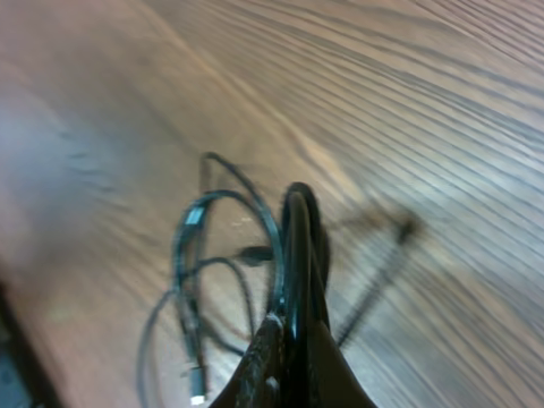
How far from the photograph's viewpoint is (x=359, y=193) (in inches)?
10.29

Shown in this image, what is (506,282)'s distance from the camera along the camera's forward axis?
0.212 metres

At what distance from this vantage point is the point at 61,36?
0.451m

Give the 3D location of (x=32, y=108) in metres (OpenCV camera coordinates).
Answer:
(-0.289, -0.116, 0.468)

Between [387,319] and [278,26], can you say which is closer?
[387,319]

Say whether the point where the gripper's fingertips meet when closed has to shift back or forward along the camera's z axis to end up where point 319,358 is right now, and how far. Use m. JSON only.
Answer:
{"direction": "back", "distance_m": 0.024}

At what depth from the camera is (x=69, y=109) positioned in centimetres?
43.2

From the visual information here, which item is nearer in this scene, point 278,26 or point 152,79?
point 278,26

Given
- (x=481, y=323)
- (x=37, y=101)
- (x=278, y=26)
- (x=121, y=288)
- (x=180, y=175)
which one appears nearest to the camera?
(x=481, y=323)

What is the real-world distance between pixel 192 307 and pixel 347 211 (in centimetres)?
16.2

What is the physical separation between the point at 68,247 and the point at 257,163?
0.807 feet

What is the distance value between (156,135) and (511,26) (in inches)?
11.93

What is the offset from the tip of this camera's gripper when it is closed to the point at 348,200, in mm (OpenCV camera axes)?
(48, -37, 171)

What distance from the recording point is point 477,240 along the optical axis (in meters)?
0.222

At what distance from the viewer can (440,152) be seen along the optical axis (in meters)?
0.237

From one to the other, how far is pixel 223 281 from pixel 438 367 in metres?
0.174

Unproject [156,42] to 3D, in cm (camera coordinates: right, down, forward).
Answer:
(-11.3, -16.1, 37.4)

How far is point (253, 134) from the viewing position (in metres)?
0.310

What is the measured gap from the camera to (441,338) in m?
0.228

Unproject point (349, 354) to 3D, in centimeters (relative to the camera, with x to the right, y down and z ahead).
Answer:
(5.5, 10.6, 25.6)

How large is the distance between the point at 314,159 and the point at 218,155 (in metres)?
0.091

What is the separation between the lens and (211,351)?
313 mm

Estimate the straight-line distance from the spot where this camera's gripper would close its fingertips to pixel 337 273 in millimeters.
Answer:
176

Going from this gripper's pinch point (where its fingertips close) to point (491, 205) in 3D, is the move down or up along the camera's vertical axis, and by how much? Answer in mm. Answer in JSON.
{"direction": "up", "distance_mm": 33}

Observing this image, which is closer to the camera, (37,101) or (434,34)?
(434,34)

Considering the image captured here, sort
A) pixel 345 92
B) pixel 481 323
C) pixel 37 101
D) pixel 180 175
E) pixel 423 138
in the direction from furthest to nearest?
pixel 37 101 → pixel 180 175 → pixel 345 92 → pixel 423 138 → pixel 481 323

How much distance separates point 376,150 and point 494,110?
0.079 meters
